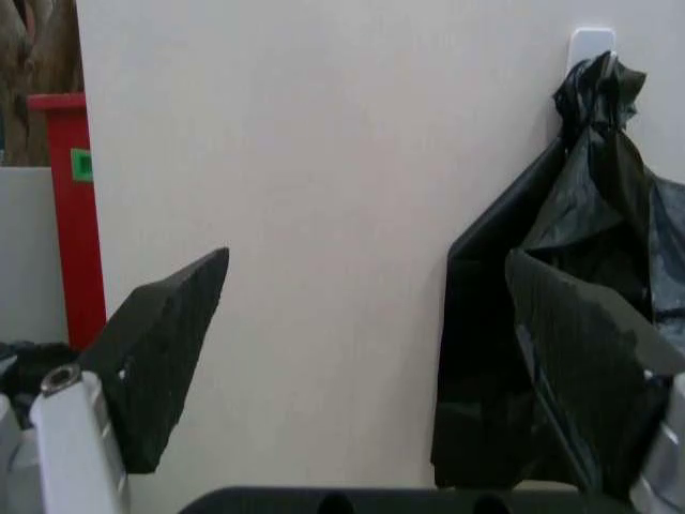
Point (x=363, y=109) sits 42 centimeters from the camera.
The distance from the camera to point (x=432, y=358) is 47 centimeters.
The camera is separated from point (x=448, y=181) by 43 centimeters.
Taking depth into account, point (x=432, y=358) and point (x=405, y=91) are 26 centimeters apart.
